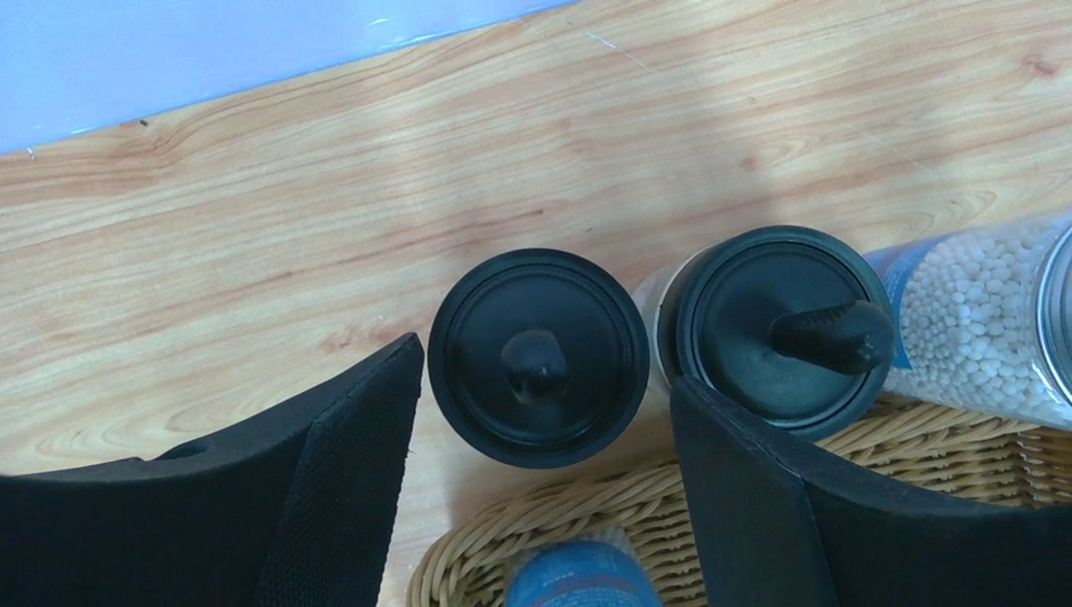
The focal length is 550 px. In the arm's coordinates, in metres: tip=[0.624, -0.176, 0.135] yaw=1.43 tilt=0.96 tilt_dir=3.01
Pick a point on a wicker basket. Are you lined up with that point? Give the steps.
Wicker basket: at (984, 458)
Where the gripper would land if lowered straight down: (543, 376)
Offset right in the picture ≈ 0.202 m
Offset up in the picture ≈ -0.039 m
Picture right, in the arm's axes = (cos(yaw), sin(yaw)) = (cos(1.43), sin(1.43)) = (0.140, 0.990)
Picture up, in the arm's axes = (-sin(yaw), cos(yaw)) = (-0.990, 0.140)
Move = offset right · picture right + offset up · picture up = 0.202 · (0.140, 0.990) + (-0.039) · (-0.990, 0.140) = (0.067, 0.195) m
New position = tip + move = (0.624, -0.176) + (0.067, 0.195) = (0.691, 0.019) m
Distance to move = √(0.067² + 0.195²) = 0.206 m
Lined up (within 0.02 m)? 0.206 ≥ 0.02, so no
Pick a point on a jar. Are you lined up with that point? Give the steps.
Jar: at (976, 281)
Where the gripper would land if lowered straight down: (543, 376)
Offset right in the picture ≈ 0.116 m
Offset up in the picture ≈ 0.027 m
Picture right, in the arm's axes = (cos(yaw), sin(yaw)) = (cos(1.43), sin(1.43)) = (0.140, 0.990)
Picture up, in the arm's axes = (-sin(yaw), cos(yaw)) = (-0.990, 0.140)
Move = offset right · picture right + offset up · picture up = 0.116 · (0.140, 0.990) + 0.027 · (-0.990, 0.140) = (-0.010, 0.119) m
New position = tip + move = (0.624, -0.176) + (-0.010, 0.119) = (0.614, -0.057) m
Distance to move = √((-0.010)² + 0.119²) = 0.119 m
Lined up (within 0.02 m)? 0.119 ≥ 0.02, so no
